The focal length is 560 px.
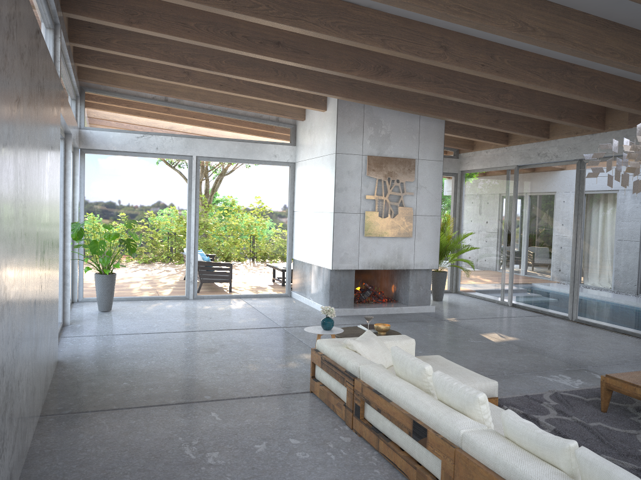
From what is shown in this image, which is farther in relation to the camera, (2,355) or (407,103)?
(407,103)

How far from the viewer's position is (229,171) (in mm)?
10584

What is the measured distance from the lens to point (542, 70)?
676 centimetres

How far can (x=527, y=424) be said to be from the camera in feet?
9.43

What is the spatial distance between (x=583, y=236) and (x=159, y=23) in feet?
23.9

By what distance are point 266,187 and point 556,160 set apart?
5.32 m

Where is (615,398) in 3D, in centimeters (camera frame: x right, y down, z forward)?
(284, 153, 534)

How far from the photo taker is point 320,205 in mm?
9670

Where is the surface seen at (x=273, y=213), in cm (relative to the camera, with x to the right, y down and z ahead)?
(-93, -52, 1094)

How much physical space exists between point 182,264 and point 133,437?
6483 millimetres

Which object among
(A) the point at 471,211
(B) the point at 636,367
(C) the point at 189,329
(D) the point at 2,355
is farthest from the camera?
(A) the point at 471,211

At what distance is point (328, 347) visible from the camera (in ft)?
16.3

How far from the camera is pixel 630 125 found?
8281 millimetres

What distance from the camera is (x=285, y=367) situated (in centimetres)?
607

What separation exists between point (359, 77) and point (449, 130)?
367 cm

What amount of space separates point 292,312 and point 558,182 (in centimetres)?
521

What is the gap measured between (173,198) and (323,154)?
295cm

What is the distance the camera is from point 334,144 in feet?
29.8

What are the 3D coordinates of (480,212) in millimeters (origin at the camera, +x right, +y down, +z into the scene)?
(3375, -575, 11713)

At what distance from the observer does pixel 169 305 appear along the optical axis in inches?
381

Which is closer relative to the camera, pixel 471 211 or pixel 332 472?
pixel 332 472

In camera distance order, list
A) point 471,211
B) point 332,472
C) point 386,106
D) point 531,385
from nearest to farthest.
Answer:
point 332,472 < point 531,385 < point 386,106 < point 471,211

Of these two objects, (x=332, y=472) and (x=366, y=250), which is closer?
(x=332, y=472)
